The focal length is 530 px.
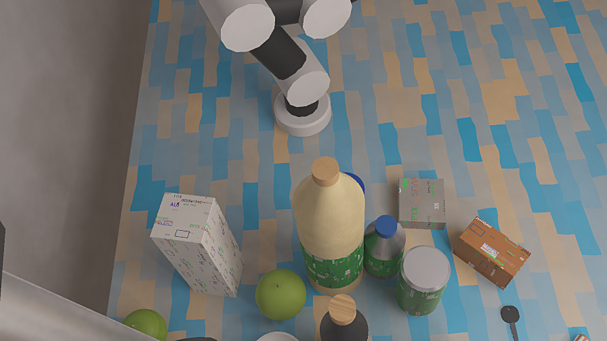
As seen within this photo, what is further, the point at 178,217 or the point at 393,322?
the point at 393,322

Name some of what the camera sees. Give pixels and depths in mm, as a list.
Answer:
- bottle [330,227]: 617 mm
- can [421,280]: 698 mm

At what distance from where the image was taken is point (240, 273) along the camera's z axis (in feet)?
2.781

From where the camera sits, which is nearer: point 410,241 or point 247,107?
point 410,241

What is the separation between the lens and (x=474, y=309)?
79.4 cm

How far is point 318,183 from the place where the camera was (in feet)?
1.910

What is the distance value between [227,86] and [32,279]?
49.0 centimetres

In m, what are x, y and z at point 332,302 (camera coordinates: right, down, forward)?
(0.031, 0.144, 0.583)

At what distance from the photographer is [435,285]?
693 millimetres

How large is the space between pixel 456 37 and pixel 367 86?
217mm

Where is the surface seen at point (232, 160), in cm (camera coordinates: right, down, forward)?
(-12.8, -1.9, 96.6)

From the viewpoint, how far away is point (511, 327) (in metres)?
0.773

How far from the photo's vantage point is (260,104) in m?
1.027

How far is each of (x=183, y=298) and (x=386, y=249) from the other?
0.333m

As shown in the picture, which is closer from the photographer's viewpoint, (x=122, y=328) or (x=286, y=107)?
(x=122, y=328)

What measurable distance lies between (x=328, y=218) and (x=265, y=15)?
0.964 feet

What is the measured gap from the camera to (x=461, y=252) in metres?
0.816

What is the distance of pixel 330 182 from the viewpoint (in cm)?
57.7
